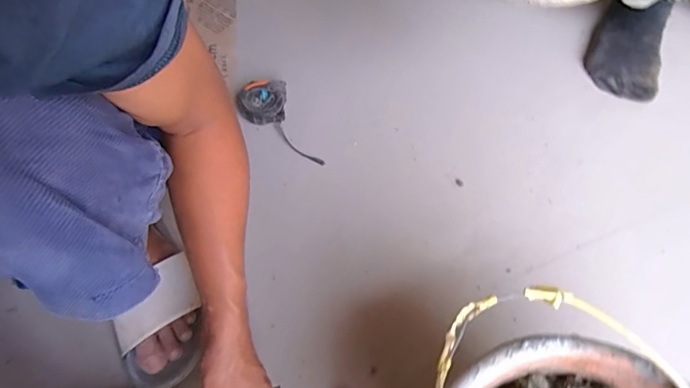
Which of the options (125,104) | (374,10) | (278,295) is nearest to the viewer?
(125,104)

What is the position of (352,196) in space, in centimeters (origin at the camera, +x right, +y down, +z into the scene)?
(1.2, 0.4, 63.7)

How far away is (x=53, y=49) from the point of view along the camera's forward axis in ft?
0.651

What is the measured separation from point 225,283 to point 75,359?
29.2 cm

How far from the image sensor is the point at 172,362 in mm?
512

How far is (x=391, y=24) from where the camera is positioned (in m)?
1.026

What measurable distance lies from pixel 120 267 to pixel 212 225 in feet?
0.482

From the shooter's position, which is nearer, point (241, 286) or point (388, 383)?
point (241, 286)

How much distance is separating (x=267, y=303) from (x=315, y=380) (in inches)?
4.42

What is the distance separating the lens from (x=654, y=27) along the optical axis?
677mm

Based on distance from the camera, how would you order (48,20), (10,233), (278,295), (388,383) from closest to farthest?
(48,20) < (10,233) < (388,383) < (278,295)

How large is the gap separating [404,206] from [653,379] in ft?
1.169

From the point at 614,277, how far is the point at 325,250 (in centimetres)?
37.8

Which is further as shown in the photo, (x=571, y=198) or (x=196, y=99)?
(x=571, y=198)

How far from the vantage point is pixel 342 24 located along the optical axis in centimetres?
103.4

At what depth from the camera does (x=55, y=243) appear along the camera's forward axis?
0.217 metres

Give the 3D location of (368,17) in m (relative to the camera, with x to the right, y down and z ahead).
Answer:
(0.056, -0.425, 1.035)

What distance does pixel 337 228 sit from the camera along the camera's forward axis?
2.022 ft

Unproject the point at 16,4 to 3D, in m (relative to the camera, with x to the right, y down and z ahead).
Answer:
(-0.136, -0.078, 0.177)

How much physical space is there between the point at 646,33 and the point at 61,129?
2.643ft

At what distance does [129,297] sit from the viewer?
24.8 centimetres

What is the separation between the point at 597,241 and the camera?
57.7 centimetres

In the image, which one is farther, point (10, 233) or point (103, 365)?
point (103, 365)
